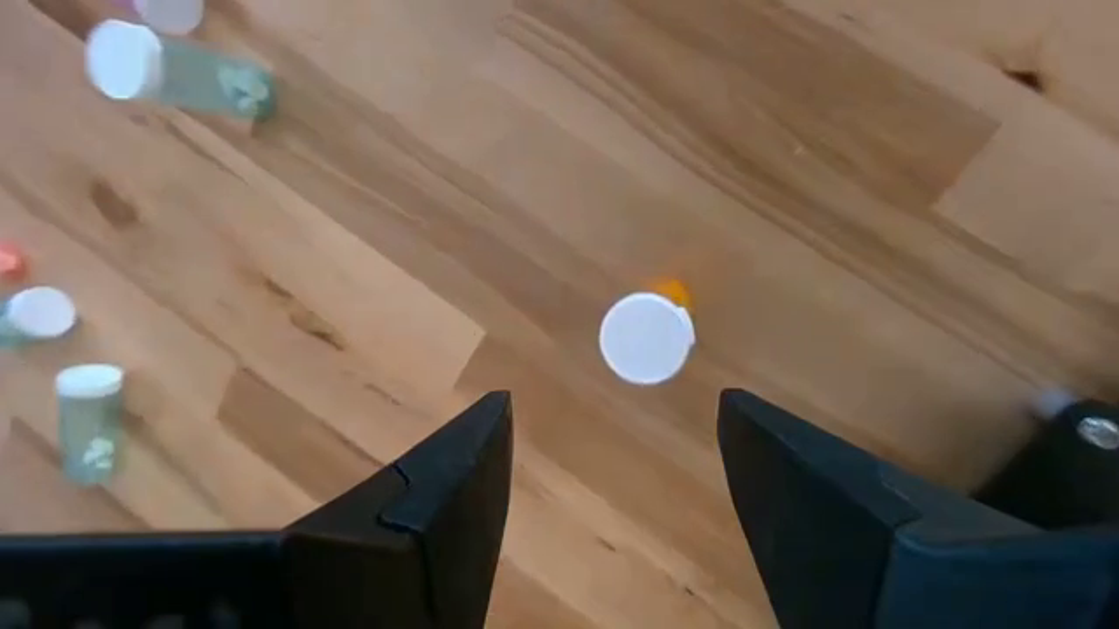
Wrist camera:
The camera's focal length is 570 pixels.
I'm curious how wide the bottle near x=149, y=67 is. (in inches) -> About 1.0 in.
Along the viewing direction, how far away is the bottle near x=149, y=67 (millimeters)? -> About 197 mm.
